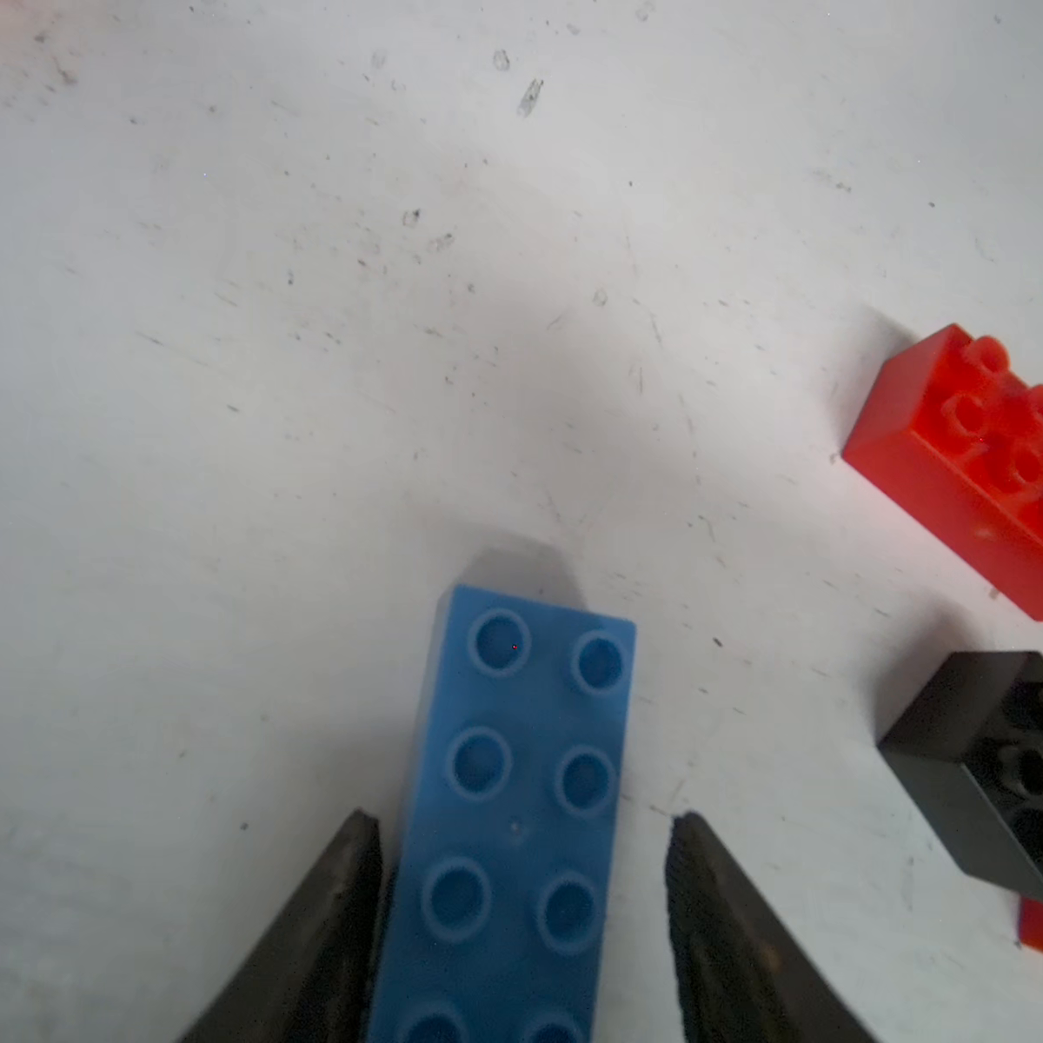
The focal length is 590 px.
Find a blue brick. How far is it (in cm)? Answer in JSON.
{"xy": [503, 874], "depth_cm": 8.0}
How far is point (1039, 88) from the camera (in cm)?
19.0
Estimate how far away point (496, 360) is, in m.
0.12
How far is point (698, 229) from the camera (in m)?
0.14
